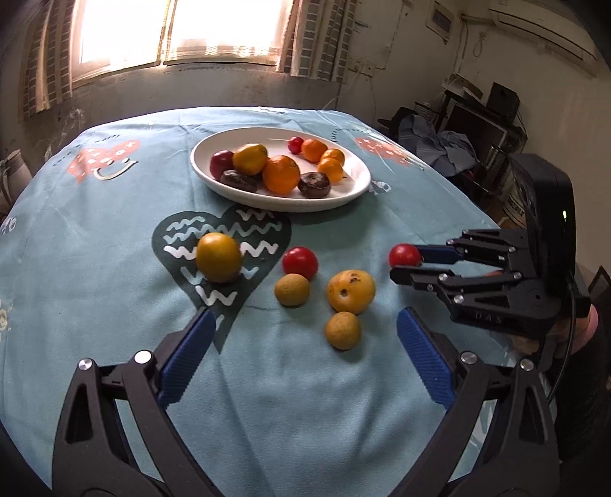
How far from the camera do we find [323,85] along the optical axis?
1026 millimetres

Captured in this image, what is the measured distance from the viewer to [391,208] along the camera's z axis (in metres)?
0.307

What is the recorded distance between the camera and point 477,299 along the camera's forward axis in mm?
121

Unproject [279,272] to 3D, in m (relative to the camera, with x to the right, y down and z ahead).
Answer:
(-0.023, 0.026, 0.205)

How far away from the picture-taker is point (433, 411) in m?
0.124

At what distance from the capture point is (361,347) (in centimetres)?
16.3

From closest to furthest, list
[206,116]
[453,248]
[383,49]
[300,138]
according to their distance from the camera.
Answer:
[453,248]
[300,138]
[206,116]
[383,49]

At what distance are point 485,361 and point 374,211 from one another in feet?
0.734

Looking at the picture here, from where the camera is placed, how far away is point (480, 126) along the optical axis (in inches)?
40.23

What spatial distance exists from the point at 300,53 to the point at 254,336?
989mm

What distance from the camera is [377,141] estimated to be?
513mm

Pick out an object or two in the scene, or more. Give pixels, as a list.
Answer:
- light blue cloth (96, 237)

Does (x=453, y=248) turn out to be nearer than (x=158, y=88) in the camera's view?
Yes

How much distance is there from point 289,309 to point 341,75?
1.101 m

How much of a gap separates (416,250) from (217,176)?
234 millimetres

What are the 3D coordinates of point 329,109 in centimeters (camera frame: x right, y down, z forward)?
(12.8, -72.1, 112.2)

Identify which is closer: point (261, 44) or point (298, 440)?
point (298, 440)

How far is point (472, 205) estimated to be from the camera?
42.3cm
